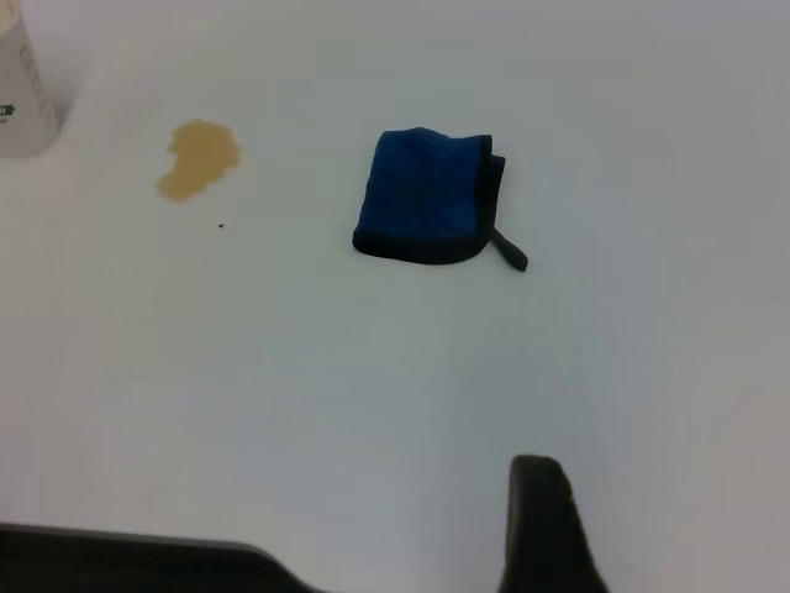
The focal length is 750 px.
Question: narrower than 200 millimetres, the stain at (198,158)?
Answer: yep

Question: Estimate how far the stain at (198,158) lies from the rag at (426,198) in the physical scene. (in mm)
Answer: 201 millimetres

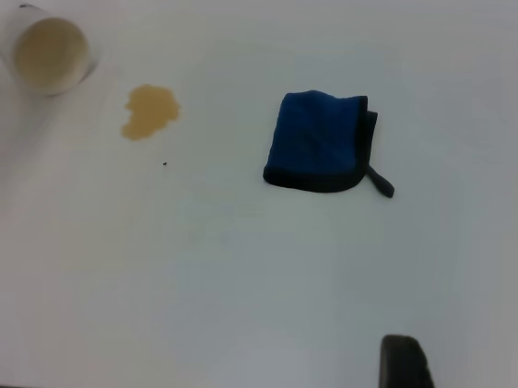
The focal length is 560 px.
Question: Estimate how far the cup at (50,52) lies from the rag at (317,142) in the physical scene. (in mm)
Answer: 321 millimetres

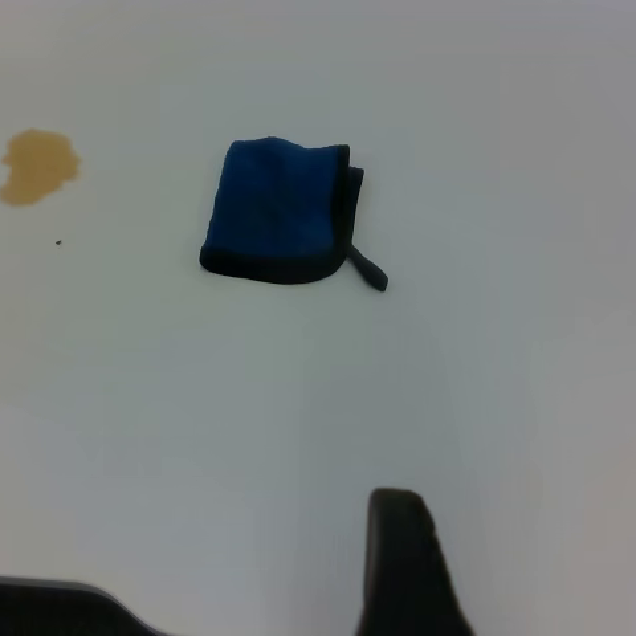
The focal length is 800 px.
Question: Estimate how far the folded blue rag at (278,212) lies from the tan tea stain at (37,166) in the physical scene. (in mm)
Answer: 200 millimetres

